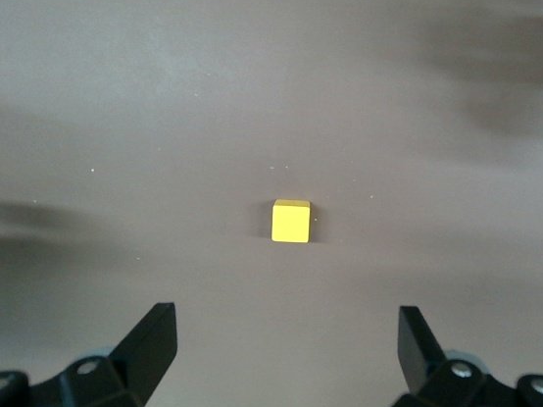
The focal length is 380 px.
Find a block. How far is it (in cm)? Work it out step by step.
Location: (291, 221)
Edge pixels: (290, 242), (291, 200)
Span in pixels = √((291 − 290)² + (242 − 200)²) = 42 px
Real span ≈ 5.8 cm
Distance from the camera = focal length × real span / span in pixels = 380 × 5.8 / 42 = 52.5 cm
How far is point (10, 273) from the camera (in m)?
0.582
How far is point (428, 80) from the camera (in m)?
0.540
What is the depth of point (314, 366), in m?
0.592
